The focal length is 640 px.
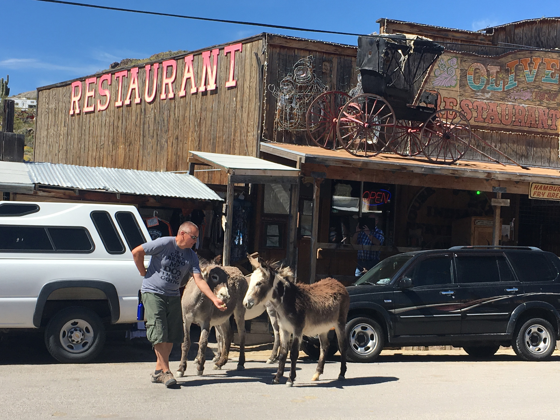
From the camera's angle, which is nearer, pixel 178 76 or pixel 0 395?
pixel 0 395

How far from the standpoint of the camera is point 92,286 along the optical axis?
8.95m

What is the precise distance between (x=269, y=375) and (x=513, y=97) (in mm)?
12801

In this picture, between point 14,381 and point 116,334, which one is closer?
point 14,381

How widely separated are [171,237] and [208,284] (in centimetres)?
110

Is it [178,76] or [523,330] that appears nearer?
[523,330]

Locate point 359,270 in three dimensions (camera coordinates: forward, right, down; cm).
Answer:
(1424, 176, 135)

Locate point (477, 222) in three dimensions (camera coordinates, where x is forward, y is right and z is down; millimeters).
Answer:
(17812, 5459, 336)

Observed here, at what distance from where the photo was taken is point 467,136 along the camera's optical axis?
17109mm

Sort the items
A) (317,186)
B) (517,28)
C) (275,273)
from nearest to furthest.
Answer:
1. (275,273)
2. (317,186)
3. (517,28)

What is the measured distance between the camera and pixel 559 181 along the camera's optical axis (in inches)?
594

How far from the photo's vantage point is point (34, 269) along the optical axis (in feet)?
28.8

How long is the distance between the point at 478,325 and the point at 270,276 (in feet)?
15.4

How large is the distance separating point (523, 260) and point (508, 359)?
1.81 metres

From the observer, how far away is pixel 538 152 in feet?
60.2

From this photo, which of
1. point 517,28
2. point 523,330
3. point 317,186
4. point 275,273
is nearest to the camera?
point 275,273

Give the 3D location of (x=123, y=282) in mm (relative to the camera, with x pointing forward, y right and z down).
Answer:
(9148, -2226, 1024)

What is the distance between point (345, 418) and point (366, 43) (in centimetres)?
1062

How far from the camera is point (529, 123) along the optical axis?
18.2 m

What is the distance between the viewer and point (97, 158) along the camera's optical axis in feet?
71.7

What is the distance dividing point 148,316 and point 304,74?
32.3ft

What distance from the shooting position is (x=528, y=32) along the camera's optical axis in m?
18.7

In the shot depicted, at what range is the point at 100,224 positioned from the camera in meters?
9.41
